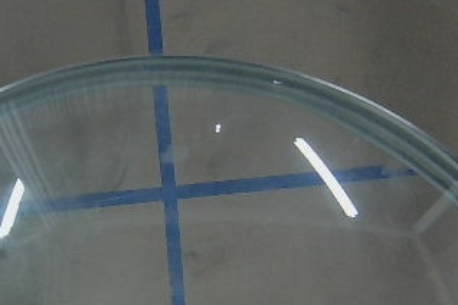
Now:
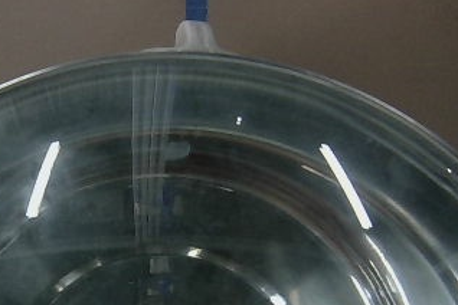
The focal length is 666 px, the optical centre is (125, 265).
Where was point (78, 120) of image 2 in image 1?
out of view
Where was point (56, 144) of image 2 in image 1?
out of view
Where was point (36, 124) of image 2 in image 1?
out of view
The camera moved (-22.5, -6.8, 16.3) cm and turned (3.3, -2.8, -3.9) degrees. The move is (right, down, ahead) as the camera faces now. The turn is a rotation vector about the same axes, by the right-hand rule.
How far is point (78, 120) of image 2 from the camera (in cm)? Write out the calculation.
Same point in image 1: out of view, so can't triangulate
Depth ≈ 20.1 cm
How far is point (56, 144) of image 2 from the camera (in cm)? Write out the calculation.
Same point in image 1: out of view, so can't triangulate
Depth ≈ 20.7 cm
